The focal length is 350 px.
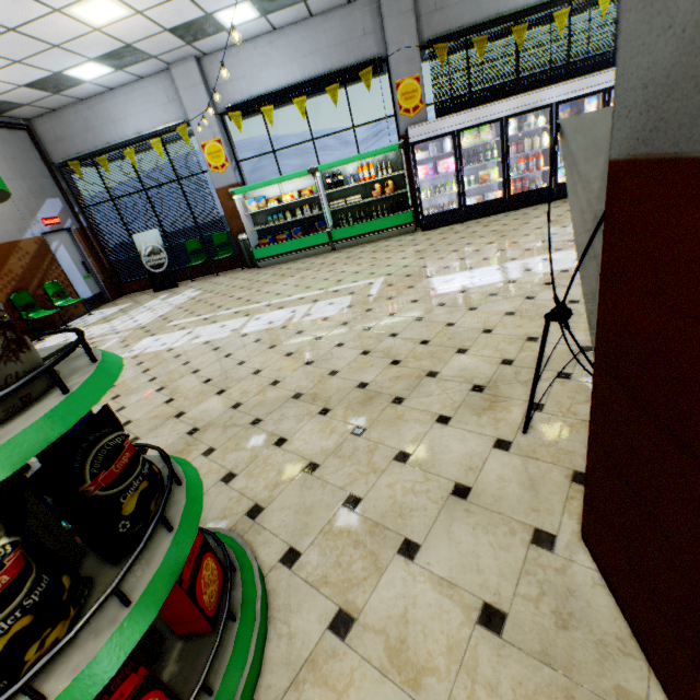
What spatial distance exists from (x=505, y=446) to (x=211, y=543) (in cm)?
178

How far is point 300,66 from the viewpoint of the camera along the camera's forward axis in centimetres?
838

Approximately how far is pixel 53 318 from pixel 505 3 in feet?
42.8

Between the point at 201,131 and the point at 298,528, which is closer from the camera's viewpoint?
the point at 298,528

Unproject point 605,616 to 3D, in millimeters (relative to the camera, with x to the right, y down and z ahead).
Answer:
(968, 1010, 1327)

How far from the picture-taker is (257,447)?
2740 mm

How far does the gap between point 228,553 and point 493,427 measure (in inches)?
68.4

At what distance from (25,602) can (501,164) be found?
9.64 m

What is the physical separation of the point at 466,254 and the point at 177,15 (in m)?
6.92

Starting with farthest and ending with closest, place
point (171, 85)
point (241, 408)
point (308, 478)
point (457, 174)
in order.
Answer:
1. point (171, 85)
2. point (457, 174)
3. point (241, 408)
4. point (308, 478)

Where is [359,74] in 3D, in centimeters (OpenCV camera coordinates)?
(22, -642, 816)

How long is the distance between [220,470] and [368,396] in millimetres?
1288

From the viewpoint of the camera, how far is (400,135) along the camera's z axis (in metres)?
8.66

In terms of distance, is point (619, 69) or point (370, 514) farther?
point (370, 514)

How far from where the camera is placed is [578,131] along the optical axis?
1663 mm

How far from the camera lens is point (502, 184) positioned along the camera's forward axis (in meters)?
8.19

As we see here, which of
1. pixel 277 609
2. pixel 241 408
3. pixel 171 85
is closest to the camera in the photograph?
pixel 277 609

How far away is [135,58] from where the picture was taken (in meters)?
7.63

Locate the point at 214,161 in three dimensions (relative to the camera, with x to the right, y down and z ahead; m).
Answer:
(-3.57, -4.99, 9.26)

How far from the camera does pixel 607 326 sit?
1.07 m

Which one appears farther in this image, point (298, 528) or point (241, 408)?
point (241, 408)

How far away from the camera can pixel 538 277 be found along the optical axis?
4.41 meters

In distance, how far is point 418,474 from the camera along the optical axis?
2135mm
